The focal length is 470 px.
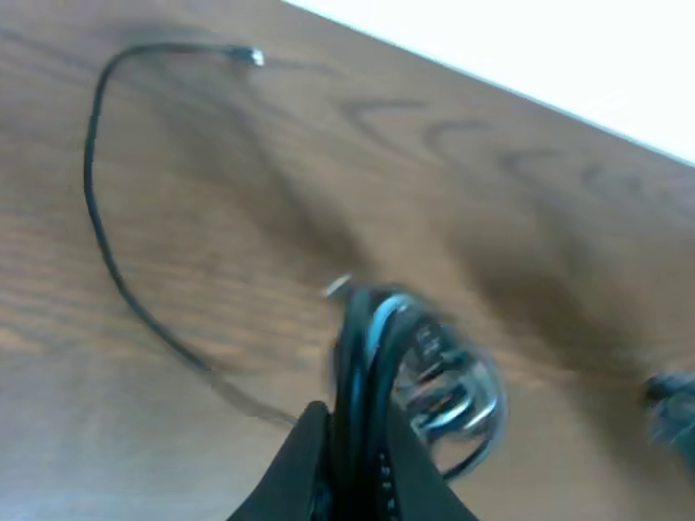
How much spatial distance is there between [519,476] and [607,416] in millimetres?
143

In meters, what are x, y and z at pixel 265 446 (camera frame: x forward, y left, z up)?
(0.344, 0.060, -0.136)

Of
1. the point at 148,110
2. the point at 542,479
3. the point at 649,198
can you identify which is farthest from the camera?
the point at 649,198

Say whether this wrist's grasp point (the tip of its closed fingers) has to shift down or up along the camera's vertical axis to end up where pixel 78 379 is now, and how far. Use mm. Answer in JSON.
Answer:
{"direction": "down", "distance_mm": 44}

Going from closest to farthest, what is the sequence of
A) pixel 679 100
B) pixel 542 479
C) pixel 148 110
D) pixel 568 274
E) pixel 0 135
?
pixel 0 135
pixel 148 110
pixel 542 479
pixel 568 274
pixel 679 100

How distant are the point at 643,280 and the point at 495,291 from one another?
0.820 feet

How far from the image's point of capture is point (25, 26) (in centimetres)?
34.8

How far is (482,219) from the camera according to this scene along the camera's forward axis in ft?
1.622

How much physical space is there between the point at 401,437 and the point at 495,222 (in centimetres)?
45.9

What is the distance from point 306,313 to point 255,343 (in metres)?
0.048

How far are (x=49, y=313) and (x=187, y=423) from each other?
11.6cm

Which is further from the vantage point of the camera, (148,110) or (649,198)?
(649,198)

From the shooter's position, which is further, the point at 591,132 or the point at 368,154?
the point at 591,132

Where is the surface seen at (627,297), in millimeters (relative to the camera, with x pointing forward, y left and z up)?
(565, -342, -45)

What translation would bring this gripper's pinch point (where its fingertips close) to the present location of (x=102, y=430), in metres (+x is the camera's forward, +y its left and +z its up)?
(0.209, 0.159, -0.076)

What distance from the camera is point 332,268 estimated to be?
0.405m

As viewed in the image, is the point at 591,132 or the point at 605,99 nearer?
the point at 605,99

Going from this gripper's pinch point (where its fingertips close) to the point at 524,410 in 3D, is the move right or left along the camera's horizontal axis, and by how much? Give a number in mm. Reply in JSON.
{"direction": "right", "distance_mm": 173}

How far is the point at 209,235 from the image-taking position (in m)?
0.367

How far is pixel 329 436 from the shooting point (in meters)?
0.079

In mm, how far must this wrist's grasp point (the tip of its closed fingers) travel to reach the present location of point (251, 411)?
272

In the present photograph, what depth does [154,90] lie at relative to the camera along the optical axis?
378 millimetres

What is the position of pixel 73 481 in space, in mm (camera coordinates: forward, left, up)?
(290, 170, -137)

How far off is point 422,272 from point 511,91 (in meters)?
0.284

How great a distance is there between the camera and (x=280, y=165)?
1.342 ft

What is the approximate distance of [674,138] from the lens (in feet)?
2.148

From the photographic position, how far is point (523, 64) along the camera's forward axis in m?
0.531
